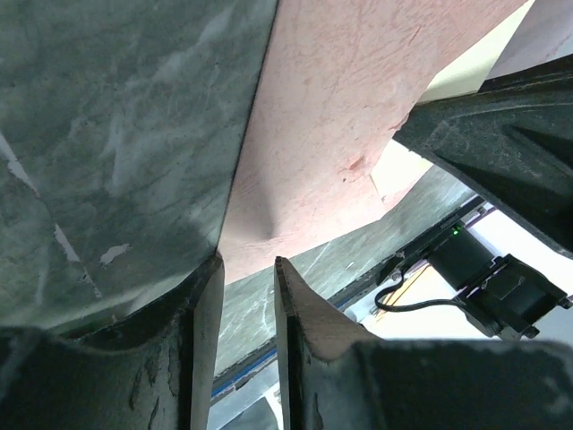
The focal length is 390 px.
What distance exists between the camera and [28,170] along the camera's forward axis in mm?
68

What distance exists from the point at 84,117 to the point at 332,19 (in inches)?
2.30

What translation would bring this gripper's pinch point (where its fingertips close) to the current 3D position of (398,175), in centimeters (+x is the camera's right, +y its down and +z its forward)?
(7.3, -3.9, 5.4)

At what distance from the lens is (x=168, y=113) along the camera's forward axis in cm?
8.0

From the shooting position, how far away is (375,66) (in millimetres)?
114

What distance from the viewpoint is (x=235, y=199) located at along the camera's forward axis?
123 millimetres

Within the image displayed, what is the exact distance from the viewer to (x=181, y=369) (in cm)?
7.8

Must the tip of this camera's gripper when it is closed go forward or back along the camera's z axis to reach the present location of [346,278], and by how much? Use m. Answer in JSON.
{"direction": "forward", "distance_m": 0.215}

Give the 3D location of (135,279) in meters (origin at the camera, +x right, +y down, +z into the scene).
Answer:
(-0.049, 0.021, 0.122)

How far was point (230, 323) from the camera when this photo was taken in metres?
0.23

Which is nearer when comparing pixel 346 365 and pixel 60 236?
pixel 346 365

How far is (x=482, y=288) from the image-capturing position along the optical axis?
454 mm

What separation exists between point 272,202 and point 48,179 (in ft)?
0.26

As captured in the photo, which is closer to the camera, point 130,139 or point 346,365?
point 346,365

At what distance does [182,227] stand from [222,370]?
0.822 feet

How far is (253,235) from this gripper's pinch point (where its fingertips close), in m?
0.01

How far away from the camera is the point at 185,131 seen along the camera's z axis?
8.7 cm

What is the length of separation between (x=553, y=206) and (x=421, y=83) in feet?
0.22

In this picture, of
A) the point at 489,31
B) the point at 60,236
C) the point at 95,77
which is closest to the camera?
the point at 95,77

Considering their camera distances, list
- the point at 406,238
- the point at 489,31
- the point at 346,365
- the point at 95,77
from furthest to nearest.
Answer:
the point at 406,238 > the point at 489,31 > the point at 95,77 > the point at 346,365

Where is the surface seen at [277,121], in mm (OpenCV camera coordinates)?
(-3, -25, 106)

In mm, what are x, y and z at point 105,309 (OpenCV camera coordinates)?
(-60, 31, 124)

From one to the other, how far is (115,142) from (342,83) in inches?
2.53

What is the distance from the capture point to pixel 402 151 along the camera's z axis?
181 mm

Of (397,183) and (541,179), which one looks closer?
(541,179)

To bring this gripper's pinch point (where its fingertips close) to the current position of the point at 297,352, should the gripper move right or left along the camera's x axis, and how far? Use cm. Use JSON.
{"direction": "right", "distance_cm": 1.7}

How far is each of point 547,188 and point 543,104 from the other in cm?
3.6
